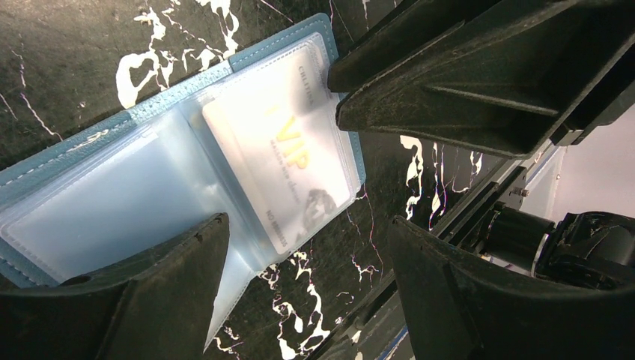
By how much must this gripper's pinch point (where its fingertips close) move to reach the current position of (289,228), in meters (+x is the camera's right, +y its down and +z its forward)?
(-0.009, 0.005, 0.017)

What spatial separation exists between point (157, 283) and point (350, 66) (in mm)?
114

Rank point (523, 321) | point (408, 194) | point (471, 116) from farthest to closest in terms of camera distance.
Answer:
1. point (408, 194)
2. point (471, 116)
3. point (523, 321)

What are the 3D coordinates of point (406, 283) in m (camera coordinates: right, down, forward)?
(0.036, 0.038, 0.122)

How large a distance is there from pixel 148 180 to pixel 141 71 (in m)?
0.04

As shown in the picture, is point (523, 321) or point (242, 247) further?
point (242, 247)

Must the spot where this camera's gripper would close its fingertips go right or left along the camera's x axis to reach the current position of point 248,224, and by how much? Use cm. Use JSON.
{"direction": "left", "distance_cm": 2.7}

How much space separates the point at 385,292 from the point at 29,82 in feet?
0.90

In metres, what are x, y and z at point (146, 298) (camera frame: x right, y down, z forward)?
(-0.040, 0.028, 0.077)

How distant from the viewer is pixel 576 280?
30.1 cm

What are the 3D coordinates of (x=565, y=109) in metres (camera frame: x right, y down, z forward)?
(0.091, -0.026, 0.115)

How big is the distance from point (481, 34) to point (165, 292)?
123 millimetres

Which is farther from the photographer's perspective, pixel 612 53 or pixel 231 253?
pixel 231 253

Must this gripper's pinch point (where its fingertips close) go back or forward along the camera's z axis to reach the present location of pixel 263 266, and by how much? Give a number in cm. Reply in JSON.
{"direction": "forward", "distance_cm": 2.4}

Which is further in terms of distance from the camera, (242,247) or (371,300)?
(371,300)

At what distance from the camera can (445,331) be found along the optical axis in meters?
0.09

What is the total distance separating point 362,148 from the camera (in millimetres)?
205

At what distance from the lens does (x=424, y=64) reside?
11.3cm

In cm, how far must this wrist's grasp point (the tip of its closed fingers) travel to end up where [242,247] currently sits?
3.6

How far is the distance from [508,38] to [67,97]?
14.8 centimetres

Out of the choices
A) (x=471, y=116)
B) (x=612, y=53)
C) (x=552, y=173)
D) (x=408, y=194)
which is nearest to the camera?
(x=612, y=53)

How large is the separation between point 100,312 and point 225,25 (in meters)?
0.11

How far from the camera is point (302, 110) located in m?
0.15

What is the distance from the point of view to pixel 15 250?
100 millimetres

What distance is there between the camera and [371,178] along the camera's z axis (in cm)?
22.0

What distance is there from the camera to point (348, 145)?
0.18 meters

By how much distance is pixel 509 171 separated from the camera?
0.40 metres
